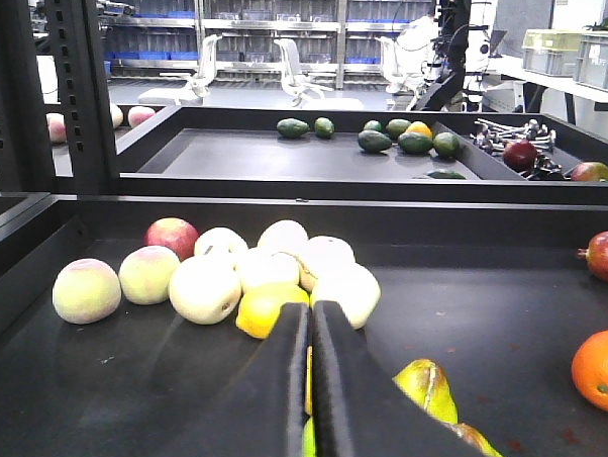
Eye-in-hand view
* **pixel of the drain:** No drain visible
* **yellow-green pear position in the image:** (426, 385)
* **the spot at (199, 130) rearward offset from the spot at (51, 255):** 78.5 cm
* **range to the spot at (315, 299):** 58.8 cm
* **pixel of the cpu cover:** Not visible
